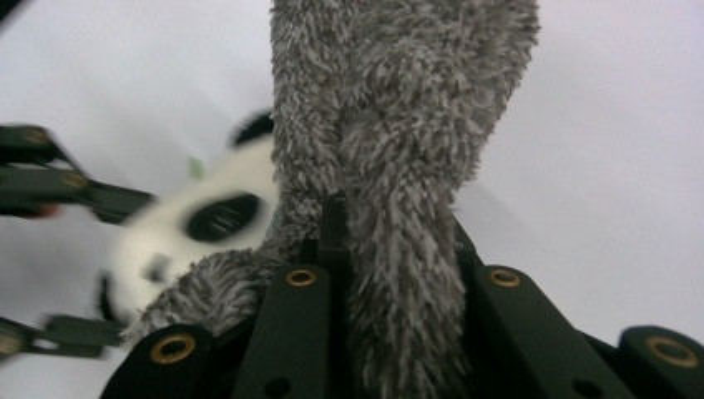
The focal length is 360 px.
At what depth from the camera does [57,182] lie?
14.4 cm

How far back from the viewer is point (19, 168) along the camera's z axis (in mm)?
140

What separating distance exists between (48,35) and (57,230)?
0.528 feet

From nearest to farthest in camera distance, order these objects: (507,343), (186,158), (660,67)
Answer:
1. (507,343)
2. (660,67)
3. (186,158)

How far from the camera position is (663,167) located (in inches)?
7.27

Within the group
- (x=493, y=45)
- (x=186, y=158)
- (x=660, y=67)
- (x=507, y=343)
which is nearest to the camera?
(x=507, y=343)

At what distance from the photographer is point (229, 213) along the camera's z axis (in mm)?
127

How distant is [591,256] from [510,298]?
0.150 meters

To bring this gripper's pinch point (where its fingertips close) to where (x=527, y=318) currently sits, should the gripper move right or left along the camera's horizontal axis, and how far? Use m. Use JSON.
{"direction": "right", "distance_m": 0.021}

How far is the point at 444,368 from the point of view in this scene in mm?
65

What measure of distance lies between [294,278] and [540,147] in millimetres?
175

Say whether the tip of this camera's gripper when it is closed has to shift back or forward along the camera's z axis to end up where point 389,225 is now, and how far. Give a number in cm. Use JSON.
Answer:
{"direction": "back", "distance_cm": 4.1}

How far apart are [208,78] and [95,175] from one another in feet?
0.349

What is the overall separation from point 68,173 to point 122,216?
26 mm

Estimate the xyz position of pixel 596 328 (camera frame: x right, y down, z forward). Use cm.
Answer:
(12.2, 6.4, 17.8)

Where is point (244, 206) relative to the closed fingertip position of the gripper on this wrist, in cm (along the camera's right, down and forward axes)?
(-4.2, -0.4, 0.1)

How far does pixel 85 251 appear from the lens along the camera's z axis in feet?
0.810

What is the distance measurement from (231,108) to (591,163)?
0.220 metres

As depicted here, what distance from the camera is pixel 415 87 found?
79 millimetres

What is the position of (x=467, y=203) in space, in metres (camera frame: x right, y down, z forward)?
(0.065, 0.003, 0.201)

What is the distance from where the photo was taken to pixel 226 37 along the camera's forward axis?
0.255 metres

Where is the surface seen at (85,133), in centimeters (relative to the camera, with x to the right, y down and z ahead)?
(-19.6, -4.8, 26.5)

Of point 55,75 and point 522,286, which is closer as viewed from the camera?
point 522,286

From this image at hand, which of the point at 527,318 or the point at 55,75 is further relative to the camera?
the point at 55,75

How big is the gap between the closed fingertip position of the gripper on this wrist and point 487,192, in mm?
110

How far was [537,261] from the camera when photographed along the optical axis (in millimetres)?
188
